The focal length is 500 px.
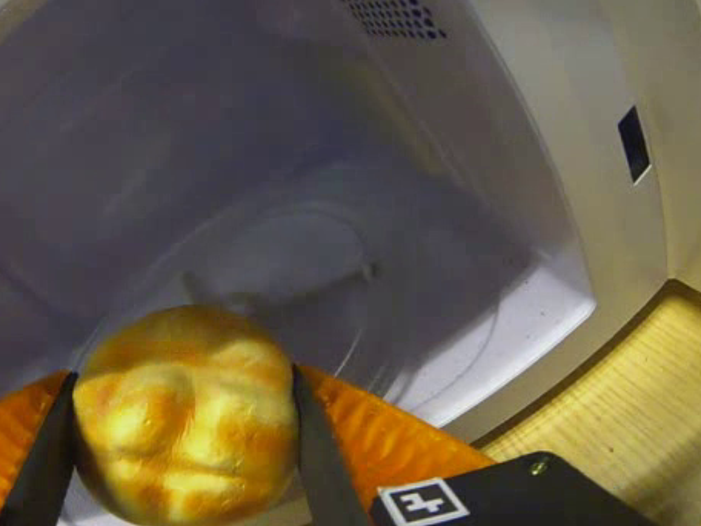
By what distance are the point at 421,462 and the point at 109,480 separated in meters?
0.074

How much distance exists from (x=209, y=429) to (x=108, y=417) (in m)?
0.025

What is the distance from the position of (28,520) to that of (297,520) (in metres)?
0.116

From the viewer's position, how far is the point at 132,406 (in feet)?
0.356

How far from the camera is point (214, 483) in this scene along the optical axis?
11.0cm

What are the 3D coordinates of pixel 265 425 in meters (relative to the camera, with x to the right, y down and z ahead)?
(-0.019, 0.048, 0.121)

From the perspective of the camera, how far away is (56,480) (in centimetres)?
9.6

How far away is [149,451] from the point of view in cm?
10.7

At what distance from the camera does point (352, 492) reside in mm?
94

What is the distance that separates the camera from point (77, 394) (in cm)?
11.7

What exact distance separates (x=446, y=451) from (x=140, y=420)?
7.2 cm

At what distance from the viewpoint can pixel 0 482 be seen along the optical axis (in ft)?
0.249

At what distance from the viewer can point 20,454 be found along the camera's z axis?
87 mm

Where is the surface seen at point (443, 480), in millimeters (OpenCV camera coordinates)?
(22, 49, 90)
